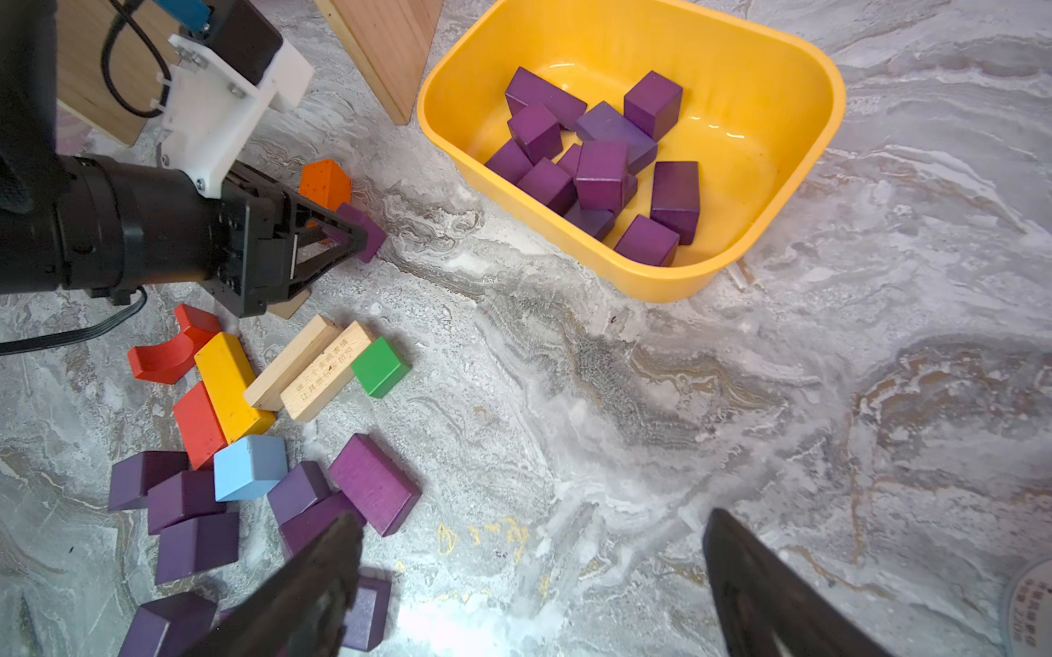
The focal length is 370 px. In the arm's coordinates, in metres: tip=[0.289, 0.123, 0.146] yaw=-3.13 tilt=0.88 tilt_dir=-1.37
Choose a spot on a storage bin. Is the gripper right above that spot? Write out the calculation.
Storage bin: pixel (784, 86)
Where the gripper would land: (576, 508)
Gap right in the picture ~ 0.140 m
Gap up in the picture ~ 0.220 m
Picture right, in the arm's axes = (cos(yaw), sin(yaw)) = (cos(-3.13), sin(-3.13)) = (-1.000, -0.012)
Picture up, in the arm's axes = (-sin(yaw), cos(yaw)) = (0.012, -1.000)
Move = gap right * picture right + gap up * picture up = 0.140 * (-1.000, -0.012) + 0.220 * (0.012, -1.000) = (-0.137, -0.222) m
Target = tip + move = (0.289, 0.123) + (-0.137, -0.222) = (0.152, -0.099) m
Distance to move = sqrt((-0.137)**2 + (-0.222)**2) = 0.261 m
Lined up (within 0.02 m)? 0.261 >= 0.02, so no
